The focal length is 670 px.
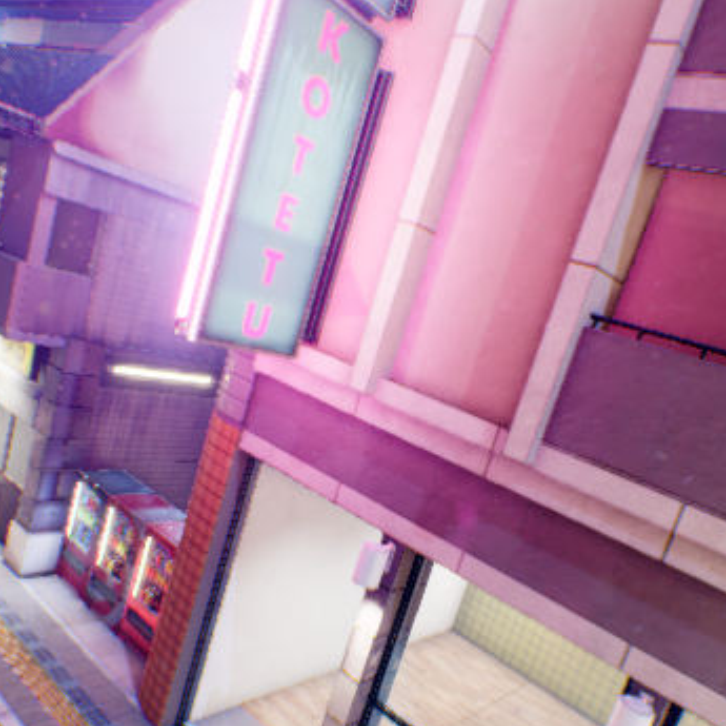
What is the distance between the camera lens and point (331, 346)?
7.82m

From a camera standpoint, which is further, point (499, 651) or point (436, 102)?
point (499, 651)

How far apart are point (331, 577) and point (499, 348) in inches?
242

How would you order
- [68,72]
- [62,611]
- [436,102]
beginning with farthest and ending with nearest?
1. [68,72]
2. [62,611]
3. [436,102]

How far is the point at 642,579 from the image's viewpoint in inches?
208

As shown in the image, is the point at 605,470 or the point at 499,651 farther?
the point at 499,651

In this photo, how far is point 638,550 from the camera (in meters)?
5.22

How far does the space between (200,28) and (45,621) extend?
32.8ft

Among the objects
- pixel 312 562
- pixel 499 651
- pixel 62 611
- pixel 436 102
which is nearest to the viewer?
pixel 436 102

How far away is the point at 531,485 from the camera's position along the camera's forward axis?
5914 mm

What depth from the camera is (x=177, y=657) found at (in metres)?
8.92

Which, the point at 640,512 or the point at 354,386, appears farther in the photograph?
the point at 354,386

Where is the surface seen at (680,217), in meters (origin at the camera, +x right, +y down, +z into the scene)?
(3.13, -1.38, 6.61)

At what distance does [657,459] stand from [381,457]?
2.97 meters

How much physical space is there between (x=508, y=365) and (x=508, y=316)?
46 centimetres

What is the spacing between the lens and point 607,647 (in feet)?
17.6

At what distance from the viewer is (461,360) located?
21.9ft

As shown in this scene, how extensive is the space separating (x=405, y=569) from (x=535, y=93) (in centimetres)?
487

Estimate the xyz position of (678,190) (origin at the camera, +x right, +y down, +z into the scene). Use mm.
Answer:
(3117, -1645, 6666)

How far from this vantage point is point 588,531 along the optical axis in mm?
5637

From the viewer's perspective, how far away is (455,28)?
684 centimetres

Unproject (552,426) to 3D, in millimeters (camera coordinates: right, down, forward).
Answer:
(1678, 581, 5777)

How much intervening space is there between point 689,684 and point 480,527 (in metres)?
2.24
